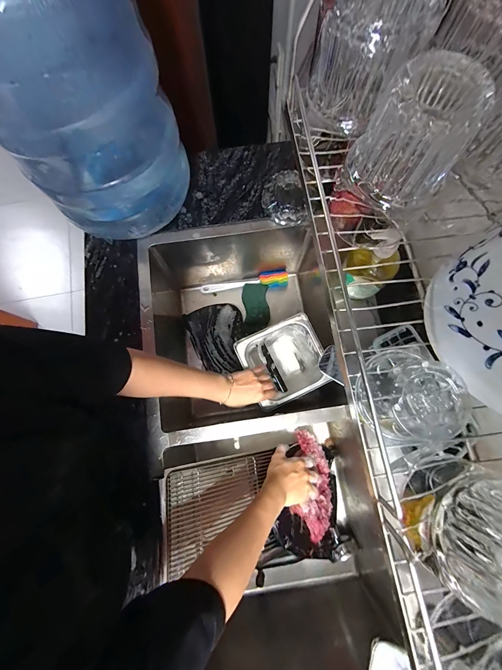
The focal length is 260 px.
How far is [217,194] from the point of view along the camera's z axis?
568 mm

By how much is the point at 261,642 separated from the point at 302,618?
0.117m

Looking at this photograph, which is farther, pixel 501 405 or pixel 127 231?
pixel 127 231

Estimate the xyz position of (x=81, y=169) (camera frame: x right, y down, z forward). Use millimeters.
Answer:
(-230, -224, 357)

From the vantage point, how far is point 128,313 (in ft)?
1.672

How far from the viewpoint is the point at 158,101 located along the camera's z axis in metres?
0.359

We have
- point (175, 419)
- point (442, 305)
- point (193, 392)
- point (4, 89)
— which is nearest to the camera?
point (442, 305)

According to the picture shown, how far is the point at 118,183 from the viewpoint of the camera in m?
0.393

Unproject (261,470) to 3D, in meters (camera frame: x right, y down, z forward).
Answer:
(0.021, 0.280, 0.546)

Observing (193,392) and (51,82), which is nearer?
(51,82)

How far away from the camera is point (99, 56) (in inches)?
10.56

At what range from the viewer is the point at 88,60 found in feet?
0.869

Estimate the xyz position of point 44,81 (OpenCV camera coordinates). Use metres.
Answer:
(-0.204, -0.250, 0.260)

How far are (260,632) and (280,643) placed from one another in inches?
1.63

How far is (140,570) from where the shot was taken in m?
0.412

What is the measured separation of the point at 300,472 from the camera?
521 mm

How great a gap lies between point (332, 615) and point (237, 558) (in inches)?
15.83

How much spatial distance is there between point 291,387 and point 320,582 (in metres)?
0.445

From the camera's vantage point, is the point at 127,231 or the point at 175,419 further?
the point at 175,419

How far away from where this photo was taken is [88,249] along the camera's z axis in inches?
21.10

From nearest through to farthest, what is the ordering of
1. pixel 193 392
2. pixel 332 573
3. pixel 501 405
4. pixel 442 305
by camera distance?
pixel 501 405 → pixel 442 305 → pixel 193 392 → pixel 332 573

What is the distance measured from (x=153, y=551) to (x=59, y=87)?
0.626 meters

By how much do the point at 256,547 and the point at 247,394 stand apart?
0.759ft
